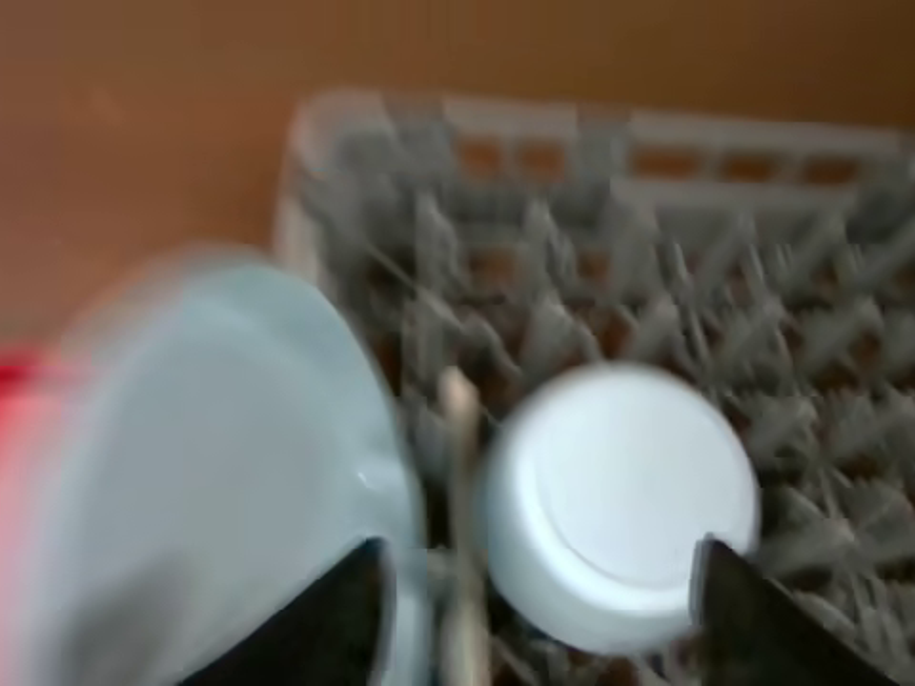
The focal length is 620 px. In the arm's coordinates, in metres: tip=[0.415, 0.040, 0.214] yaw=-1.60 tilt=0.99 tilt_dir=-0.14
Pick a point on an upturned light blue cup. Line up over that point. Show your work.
Upturned light blue cup: at (616, 505)
Where the gripper would land: (474, 660)
Gap right in the picture ≈ 0.047 m
Gap up in the picture ≈ 0.048 m
Picture right, in the arm's axes = (cos(yaw), sin(yaw)) = (cos(-1.60), sin(-1.60)) = (-0.029, -1.000)
Picture up, in the arm's axes = (-sin(yaw), cos(yaw)) = (1.000, -0.029)
Move = gap right · picture right + gap up · picture up = 0.047 · (-0.029, -1.000) + 0.048 · (1.000, -0.029) = (0.047, -0.048) m
New position = tip + move = (0.415, 0.040) + (0.047, -0.048) = (0.462, -0.008) m
Distance to move = √(0.047² + (-0.048)²) = 0.067 m
Lined up before the move (within 0.02 m)? 0.067 ≥ 0.02, so no
